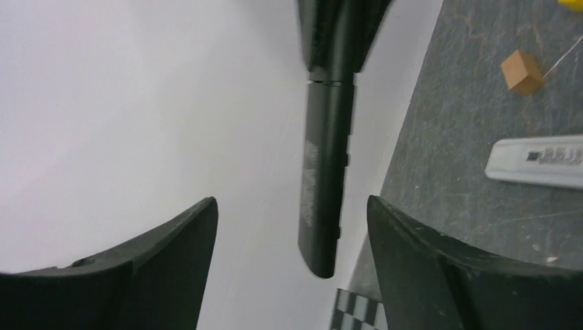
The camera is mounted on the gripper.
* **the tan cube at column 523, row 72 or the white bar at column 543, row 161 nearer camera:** white bar
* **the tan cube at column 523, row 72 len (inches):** 2.1
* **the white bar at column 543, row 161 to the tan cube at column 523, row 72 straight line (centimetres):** 12.1
